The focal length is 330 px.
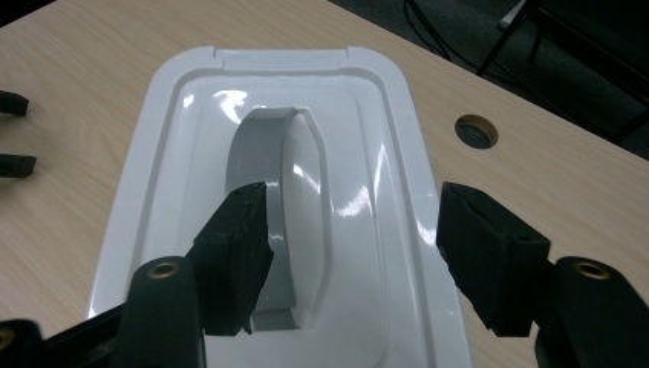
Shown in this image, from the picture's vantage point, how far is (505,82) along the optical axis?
1262 millimetres

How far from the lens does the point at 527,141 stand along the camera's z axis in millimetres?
376

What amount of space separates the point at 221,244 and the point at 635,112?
1747 millimetres

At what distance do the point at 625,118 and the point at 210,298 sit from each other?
1692 millimetres

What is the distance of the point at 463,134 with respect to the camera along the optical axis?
38.4 cm

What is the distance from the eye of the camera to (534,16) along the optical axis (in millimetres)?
940

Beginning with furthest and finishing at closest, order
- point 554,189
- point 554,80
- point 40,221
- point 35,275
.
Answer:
point 554,80 → point 554,189 → point 40,221 → point 35,275

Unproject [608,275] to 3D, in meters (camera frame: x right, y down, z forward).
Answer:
(0.055, 0.018, 0.063)

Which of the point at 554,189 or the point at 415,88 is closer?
the point at 554,189

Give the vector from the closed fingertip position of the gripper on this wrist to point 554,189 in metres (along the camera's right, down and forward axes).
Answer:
(0.234, -0.001, 0.235)

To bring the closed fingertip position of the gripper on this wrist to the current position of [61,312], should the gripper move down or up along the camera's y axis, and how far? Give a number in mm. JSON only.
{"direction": "down", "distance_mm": 97}

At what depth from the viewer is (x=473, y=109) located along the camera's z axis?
0.39m

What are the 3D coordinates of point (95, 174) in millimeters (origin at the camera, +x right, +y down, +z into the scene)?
(-227, -9, 328)

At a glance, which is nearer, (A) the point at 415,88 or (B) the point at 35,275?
(B) the point at 35,275

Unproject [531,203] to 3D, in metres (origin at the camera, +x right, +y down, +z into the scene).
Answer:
(0.212, 0.020, 0.337)

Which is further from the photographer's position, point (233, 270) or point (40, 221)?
point (40, 221)

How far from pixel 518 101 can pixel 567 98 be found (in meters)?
1.17

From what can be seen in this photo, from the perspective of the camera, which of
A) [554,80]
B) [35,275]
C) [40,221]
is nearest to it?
[35,275]

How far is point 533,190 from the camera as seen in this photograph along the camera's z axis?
34.4cm

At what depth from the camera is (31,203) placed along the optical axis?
31.0cm

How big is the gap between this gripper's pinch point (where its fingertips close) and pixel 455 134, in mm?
303

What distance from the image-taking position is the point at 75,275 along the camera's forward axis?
0.920 feet

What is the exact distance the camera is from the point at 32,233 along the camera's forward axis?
29.6 cm

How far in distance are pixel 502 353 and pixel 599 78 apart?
1.58 metres

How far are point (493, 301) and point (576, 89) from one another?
1637mm

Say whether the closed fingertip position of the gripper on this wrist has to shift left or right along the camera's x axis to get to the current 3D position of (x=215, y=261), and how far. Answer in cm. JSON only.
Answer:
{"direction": "left", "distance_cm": 3.2}

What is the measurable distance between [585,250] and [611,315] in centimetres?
33.2
